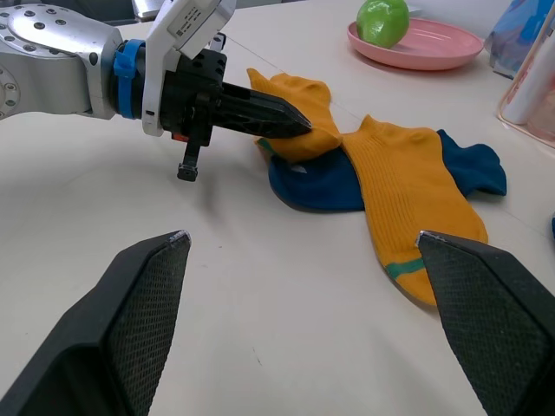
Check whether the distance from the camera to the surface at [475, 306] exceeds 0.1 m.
No
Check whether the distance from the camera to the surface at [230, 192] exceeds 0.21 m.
Yes
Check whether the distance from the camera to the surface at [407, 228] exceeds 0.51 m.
No
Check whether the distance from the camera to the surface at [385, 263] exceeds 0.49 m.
No
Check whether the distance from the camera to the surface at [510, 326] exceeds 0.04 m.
Yes
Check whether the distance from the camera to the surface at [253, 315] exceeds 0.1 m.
Yes
